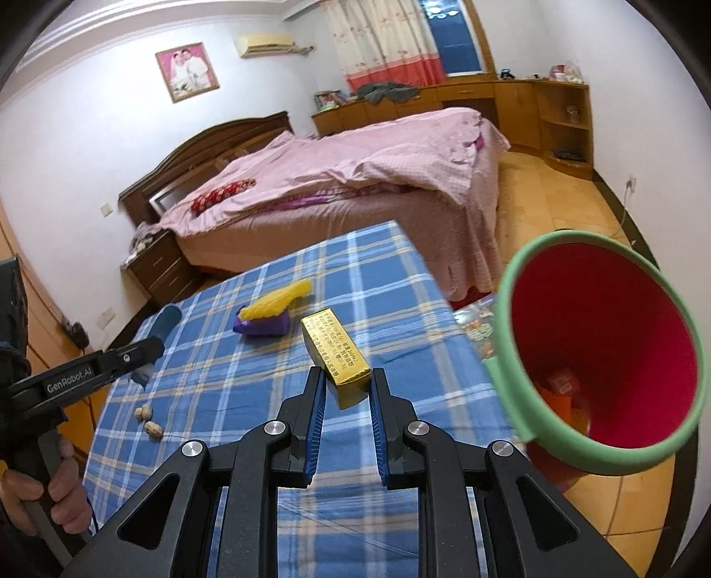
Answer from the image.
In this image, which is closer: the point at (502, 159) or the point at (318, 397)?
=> point at (318, 397)
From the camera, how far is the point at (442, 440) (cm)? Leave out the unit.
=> 7.0
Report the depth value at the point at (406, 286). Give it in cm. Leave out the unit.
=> 29.8
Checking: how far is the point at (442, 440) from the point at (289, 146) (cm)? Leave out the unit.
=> 276.5
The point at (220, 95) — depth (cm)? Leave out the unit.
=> 193.4
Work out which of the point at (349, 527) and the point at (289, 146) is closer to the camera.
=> point at (349, 527)
